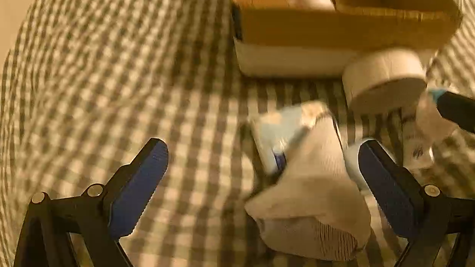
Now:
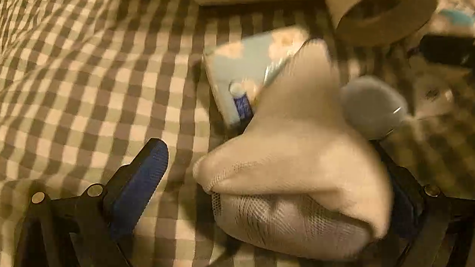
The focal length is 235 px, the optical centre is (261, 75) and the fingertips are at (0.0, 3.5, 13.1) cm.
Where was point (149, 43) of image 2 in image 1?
[203, 103]
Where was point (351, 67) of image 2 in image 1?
[357, 130]
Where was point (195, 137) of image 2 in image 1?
[243, 179]
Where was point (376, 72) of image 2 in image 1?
[376, 134]
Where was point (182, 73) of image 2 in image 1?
[232, 131]
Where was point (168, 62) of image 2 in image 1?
[220, 121]
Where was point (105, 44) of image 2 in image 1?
[165, 99]
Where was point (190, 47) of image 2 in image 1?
[237, 110]
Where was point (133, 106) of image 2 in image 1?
[196, 155]
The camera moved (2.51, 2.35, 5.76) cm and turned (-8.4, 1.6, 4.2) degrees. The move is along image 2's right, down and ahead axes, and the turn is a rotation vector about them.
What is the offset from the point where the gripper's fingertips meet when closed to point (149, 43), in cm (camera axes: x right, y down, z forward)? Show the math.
Same point in image 1: (203, 103)
Lens distortion: too large to triangulate
Estimated depth ~ 16.5 cm
Right of the camera ~ -8.7 cm
Down from the camera ~ -2.5 cm
Offset = (right, down, depth) - fingertips = (-8.7, -2.5, 16.5) - (0.0, 3.5, 13.1) = (-8.7, -6.0, 3.4) cm
Would closing now pinch that exact spot? no
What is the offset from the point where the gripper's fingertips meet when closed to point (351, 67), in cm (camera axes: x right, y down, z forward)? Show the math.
Same point in image 1: (357, 130)
Lens distortion: too large to triangulate
Estimated depth ~ 17.3 cm
Right of the camera ~ 6.9 cm
Down from the camera ~ -0.6 cm
Offset = (right, down, depth) - fingertips = (6.9, -0.6, 17.3) - (0.0, 3.5, 13.1) = (6.9, -4.1, 4.2) cm
Would closing now pinch that exact spot? no
